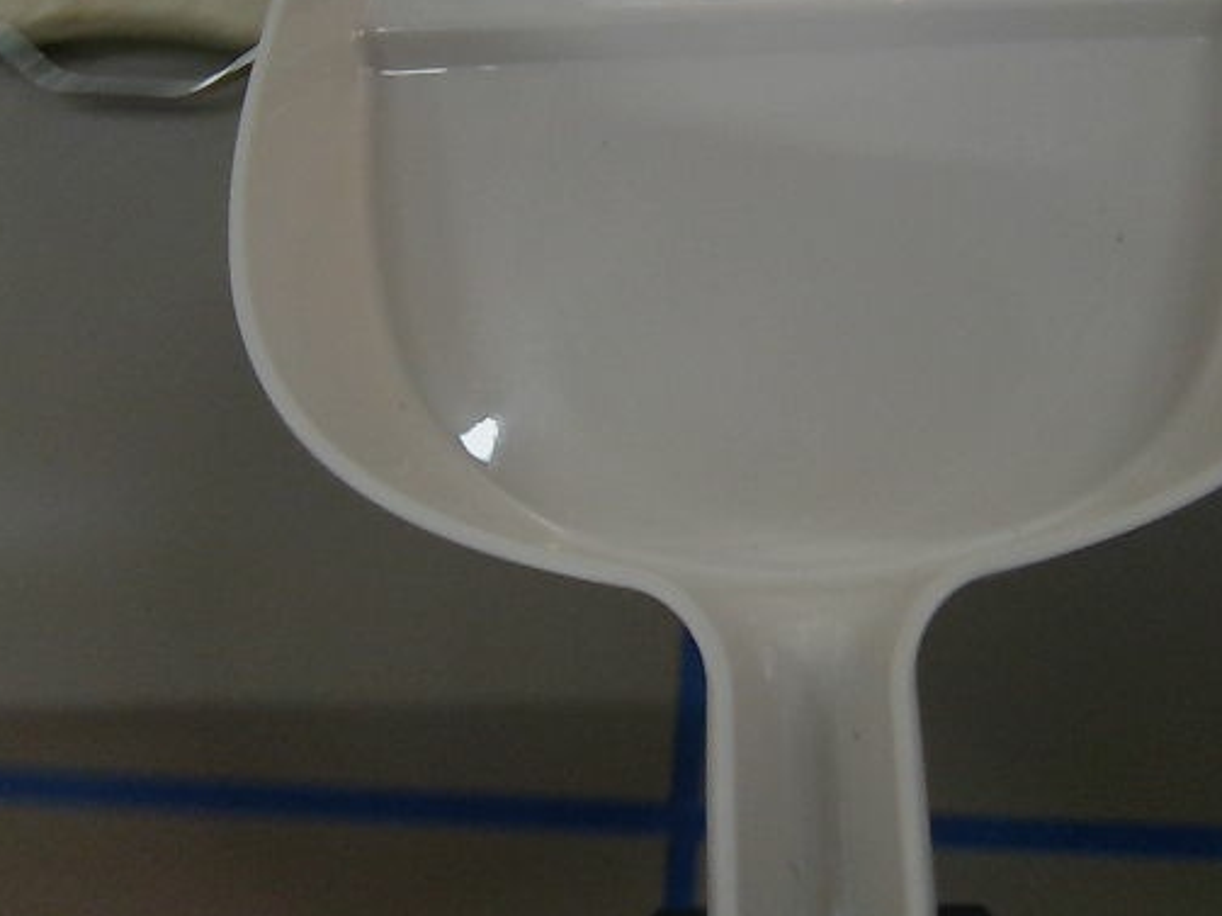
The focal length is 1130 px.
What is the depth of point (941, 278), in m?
0.234
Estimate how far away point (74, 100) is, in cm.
41.0
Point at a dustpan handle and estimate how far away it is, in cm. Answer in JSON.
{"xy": [817, 798], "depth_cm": 15.8}
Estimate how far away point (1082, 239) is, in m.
0.236
